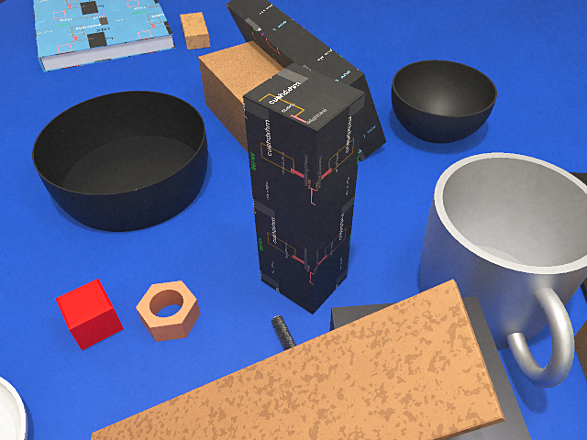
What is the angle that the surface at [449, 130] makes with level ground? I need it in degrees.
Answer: 79 deg.
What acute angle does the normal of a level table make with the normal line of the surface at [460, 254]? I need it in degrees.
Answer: 90 deg.
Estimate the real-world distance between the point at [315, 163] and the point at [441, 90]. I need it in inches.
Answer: 11.2 inches.
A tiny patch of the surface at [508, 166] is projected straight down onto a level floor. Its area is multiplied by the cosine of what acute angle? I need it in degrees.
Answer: 90 deg.
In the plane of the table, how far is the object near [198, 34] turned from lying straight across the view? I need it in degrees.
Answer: 75 deg.
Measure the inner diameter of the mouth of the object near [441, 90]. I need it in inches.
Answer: 3.3 inches.
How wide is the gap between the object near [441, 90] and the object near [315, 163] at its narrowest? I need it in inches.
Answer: 5.6 inches.
